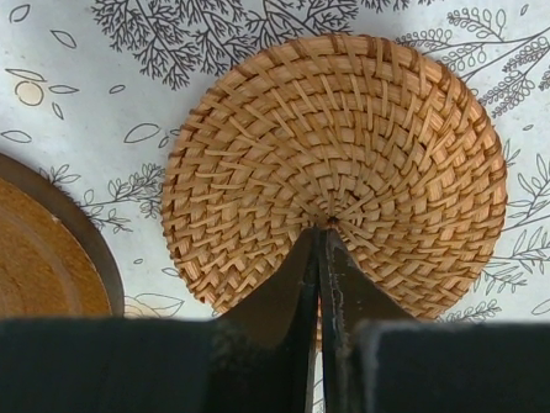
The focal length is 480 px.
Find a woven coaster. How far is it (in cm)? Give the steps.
Location: (352, 134)
Edge pixels: (166, 170), (504, 180)
Size in pixels = √((504 - 166)² + (180 - 170)²) = 338 px
Real size ≈ 10.2 cm
Depth = focal length × real size / size in pixels = 480 × 10.2 / 338 = 14.5 cm
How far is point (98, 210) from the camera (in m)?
0.149
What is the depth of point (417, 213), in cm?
15.0
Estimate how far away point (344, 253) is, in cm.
12.1
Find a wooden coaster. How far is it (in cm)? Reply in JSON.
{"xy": [12, 249], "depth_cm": 14.2}
